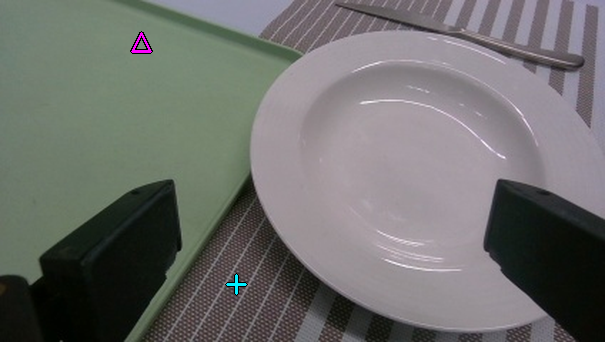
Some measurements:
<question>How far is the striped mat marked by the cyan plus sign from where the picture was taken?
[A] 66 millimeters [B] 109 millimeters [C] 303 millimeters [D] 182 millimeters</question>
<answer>D</answer>
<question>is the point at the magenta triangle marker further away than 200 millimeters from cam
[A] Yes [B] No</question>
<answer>A</answer>
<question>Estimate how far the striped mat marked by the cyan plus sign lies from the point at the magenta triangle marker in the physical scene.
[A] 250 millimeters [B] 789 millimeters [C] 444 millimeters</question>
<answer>A</answer>
